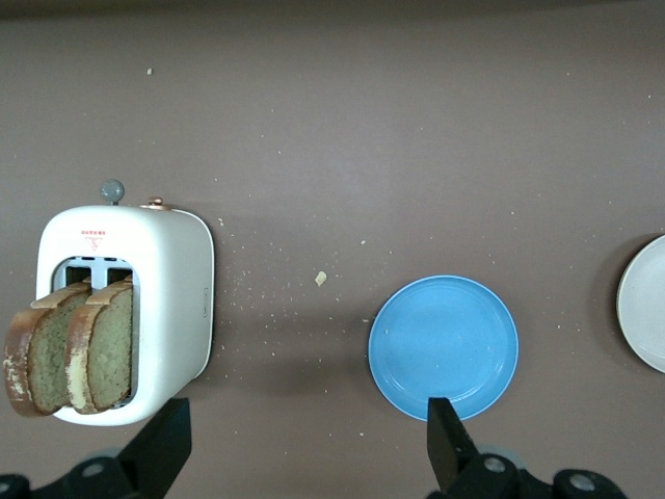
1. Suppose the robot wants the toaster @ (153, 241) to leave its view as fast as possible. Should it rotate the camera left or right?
Right
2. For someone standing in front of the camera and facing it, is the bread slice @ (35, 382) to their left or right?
Right
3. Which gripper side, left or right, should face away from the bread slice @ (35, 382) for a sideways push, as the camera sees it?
Right
